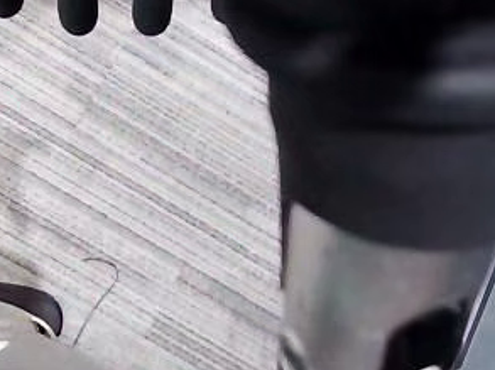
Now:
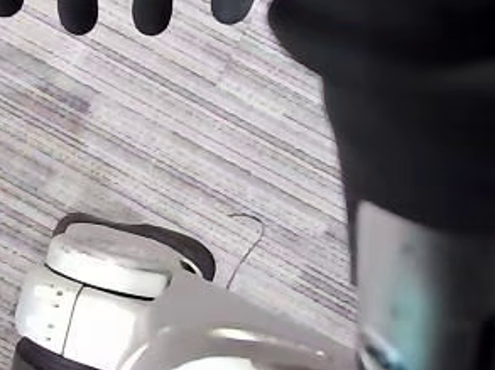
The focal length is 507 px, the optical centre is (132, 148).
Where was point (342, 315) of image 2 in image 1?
[191, 364]
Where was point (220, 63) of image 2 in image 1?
[80, 105]
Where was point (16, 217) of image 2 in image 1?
out of view
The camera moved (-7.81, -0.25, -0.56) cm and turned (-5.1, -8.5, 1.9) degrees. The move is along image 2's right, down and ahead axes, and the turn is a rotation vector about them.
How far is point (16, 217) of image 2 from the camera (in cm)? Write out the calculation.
Same point in image 1: out of view, so can't triangulate
Depth by eye ≈ 58.7 cm
